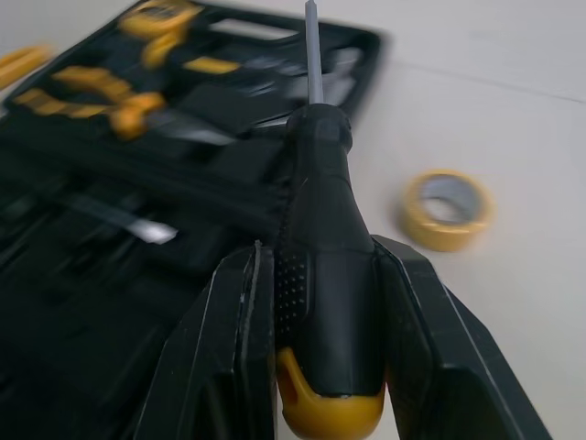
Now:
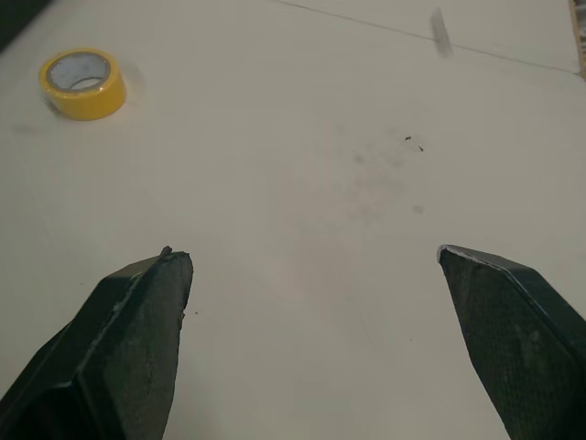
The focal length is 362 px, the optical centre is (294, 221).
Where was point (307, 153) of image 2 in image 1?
out of view
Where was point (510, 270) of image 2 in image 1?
on the gripper
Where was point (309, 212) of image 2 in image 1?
out of view
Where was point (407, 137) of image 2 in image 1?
out of view
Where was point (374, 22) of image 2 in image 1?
out of view
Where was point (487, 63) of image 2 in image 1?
out of view
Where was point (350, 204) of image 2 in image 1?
out of view
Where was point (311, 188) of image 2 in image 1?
out of view
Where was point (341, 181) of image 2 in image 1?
out of view
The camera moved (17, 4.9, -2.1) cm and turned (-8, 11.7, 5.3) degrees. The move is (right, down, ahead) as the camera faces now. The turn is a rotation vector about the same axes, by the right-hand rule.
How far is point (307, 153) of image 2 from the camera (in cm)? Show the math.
Match in image 1: out of view, so can't triangulate
Estimated depth ≈ 24.1 cm
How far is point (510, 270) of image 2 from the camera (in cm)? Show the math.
Match in image 1: it moves with the camera, so can't triangulate
Estimated depth ≈ 7.3 cm
